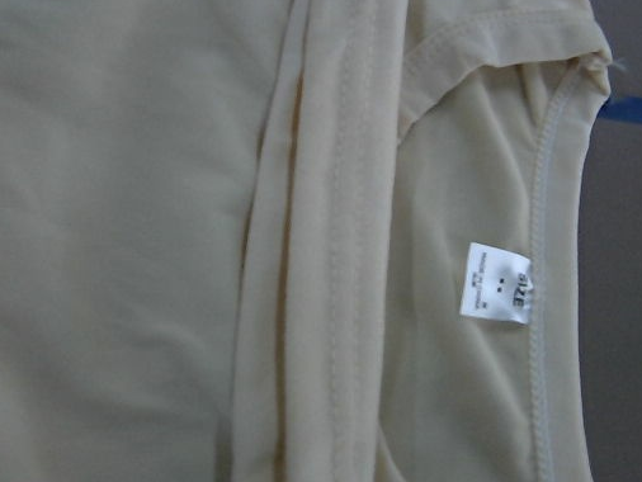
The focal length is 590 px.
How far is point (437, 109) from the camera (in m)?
0.18
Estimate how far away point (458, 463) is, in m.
0.16
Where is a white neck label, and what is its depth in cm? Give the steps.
Location: (497, 292)
Opposite edges: (465, 278), (532, 288)
Apparent size = sqrt((532 - 465)^2 + (288 - 278)^2) = 68 px
Actual size ≈ 2.0 cm
Depth = focal length * actual size / apparent size = 590 * 2.0 / 68 = 17.4 cm
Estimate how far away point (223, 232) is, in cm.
15.5
